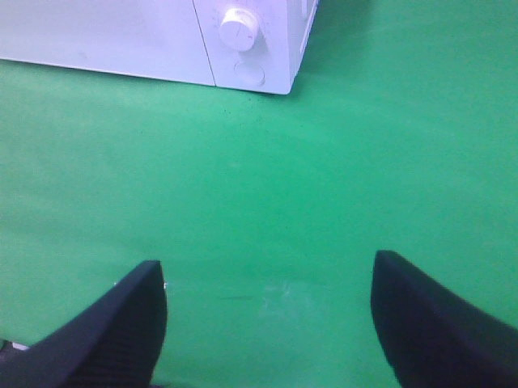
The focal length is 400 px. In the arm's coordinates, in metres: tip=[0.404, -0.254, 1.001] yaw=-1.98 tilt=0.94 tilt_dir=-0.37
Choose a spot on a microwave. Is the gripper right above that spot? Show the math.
Microwave: at (245, 44)
Going straight down, the gripper lands at: (268, 386)
Error right in the picture: about -0.014 m
Error up in the picture: about 0.285 m
Picture right, in the arm's axes = (cos(yaw), sin(yaw)) = (cos(-1.98), sin(-1.98)) = (-0.398, -0.917)
Picture up, in the arm's axes = (-sin(yaw), cos(yaw)) = (0.917, -0.398)
Move = error right * picture right + error up * picture up = -0.014 * (-0.398, -0.917) + 0.285 * (0.917, -0.398) = (0.267, -0.101) m
Goal = tip + move = (0.404, -0.254) + (0.267, -0.101) = (0.671, -0.355) m
Distance to move = sqrt(0.267^2 + (-0.101)^2) = 0.285 m
Lined up (within 0.02 m)? 0.285 >= 0.02, so no
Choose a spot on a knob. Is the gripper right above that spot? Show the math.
Knob: at (239, 24)
Going straight down, the gripper lands at: (268, 386)
Error right in the picture: about -0.018 m
Error up in the picture: about 0.286 m
Picture right, in the arm's axes = (cos(yaw), sin(yaw)) = (cos(-1.98), sin(-1.98)) = (-0.398, -0.917)
Picture up, in the arm's axes = (-sin(yaw), cos(yaw)) = (0.917, -0.398)
Move = error right * picture right + error up * picture up = -0.018 * (-0.398, -0.917) + 0.286 * (0.917, -0.398) = (0.269, -0.097) m
Goal = tip + move = (0.404, -0.254) + (0.269, -0.097) = (0.673, -0.351) m
Distance to move = sqrt(0.269^2 + (-0.097)^2) = 0.286 m
Lined up (within 0.02 m)? 0.286 >= 0.02, so no
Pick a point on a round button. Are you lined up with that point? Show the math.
Round button: at (248, 72)
Going straight down, the gripper lands at: (268, 386)
Error right in the picture: about -0.013 m
Error up in the picture: about 0.304 m
Picture right, in the arm's axes = (cos(yaw), sin(yaw)) = (cos(-1.98), sin(-1.98)) = (-0.398, -0.917)
Picture up, in the arm's axes = (-sin(yaw), cos(yaw)) = (0.917, -0.398)
Move = error right * picture right + error up * picture up = -0.013 * (-0.398, -0.917) + 0.304 * (0.917, -0.398) = (0.284, -0.109) m
Goal = tip + move = (0.404, -0.254) + (0.284, -0.109) = (0.688, -0.363) m
Distance to move = sqrt(0.284^2 + (-0.109)^2) = 0.304 m
Lined up (within 0.02 m)? 0.304 >= 0.02, so no
